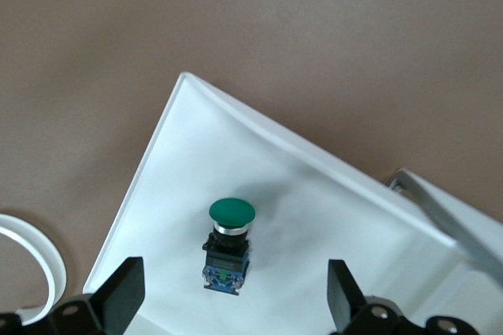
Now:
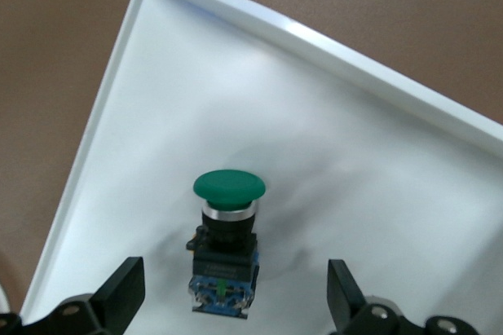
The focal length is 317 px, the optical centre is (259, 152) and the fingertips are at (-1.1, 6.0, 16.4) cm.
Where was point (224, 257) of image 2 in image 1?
[226, 256]
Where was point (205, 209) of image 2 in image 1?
[216, 226]
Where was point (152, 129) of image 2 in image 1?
[182, 167]
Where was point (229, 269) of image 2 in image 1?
[229, 263]
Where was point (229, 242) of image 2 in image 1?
[230, 247]
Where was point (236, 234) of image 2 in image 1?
[234, 243]
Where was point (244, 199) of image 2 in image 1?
[241, 222]
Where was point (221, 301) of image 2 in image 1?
[222, 283]
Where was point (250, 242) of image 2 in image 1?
[244, 247]
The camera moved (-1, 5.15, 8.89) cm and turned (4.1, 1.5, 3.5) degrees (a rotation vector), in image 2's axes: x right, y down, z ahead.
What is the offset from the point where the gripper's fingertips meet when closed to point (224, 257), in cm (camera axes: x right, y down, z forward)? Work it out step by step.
Match in image 1: (226, 256)
Lens distortion: small
Without the rotation = (226, 256) rotated by (-4.1, -1.5, -3.5) degrees = (224, 284)
Shift in y = 284 - 257 = 27 px
Pixels from centre = 284 - 152 = 132 px
Depth = (focal length × move down - pixels from centre × move ahead) / shift = (317 × 5.15 - 132 × 8.89) / 27 = (1632.55 - 1173.48) / 27 = 459.07 / 27 = 17.0 cm
Right of the camera = (x - centre x) × depth / focal length = (224 - 259) × 17.0 / 317 = -1.9 cm
Down from the camera = (y - centre y) × depth / focal length = (257 - 152) × 17.0 / 317 = 5.6 cm
Offset = (right, down, depth) - fingertips = (-1.9, 5.6, 17.0) - (-1.1, 6.0, 16.4) = (-0.8, -0.4, 0.6) cm
Between the fingers? maybe
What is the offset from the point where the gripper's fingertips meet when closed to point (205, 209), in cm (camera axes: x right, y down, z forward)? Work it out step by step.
Match in image 1: (216, 226)
Lens distortion: small
Without the rotation = (216, 226) rotated by (-4.1, -1.5, -3.5) degrees = (212, 254)
Shift in y = 254 - 209 = 45 px
Pixels from centre = 254 - 152 = 102 px
Depth = (focal length × move down - pixels from centre × move ahead) / shift = (317 × 5.15 - 102 × 8.89) / 45 = (1632.55 - 906.78) / 45 = 725.77 / 45 = 16.1 cm
Right of the camera = (x - centre x) × depth / focal length = (205 - 259) × 16.1 / 317 = -2.7 cm
Down from the camera = (y - centre y) × depth / focal length = (209 - 152) × 16.1 / 317 = 2.9 cm
Offset = (right, down, depth) - fingertips = (-2.7, 2.9, 16.1) - (-1.1, 6.0, 16.4) = (-1.6, -3.1, -0.3) cm
Between the fingers? no
